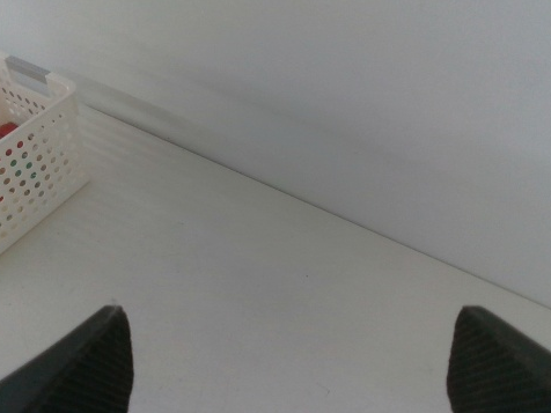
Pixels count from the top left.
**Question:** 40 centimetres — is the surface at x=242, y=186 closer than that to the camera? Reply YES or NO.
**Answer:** NO

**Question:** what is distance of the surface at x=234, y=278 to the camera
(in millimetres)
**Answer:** about 607 millimetres

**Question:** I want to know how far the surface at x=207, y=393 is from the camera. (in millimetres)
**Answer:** about 515 millimetres

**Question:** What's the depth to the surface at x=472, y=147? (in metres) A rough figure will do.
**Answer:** about 0.50 metres

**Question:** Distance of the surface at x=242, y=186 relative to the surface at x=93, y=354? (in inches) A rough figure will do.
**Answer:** about 24 inches

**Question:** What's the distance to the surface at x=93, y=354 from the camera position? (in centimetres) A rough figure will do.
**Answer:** about 9 centimetres

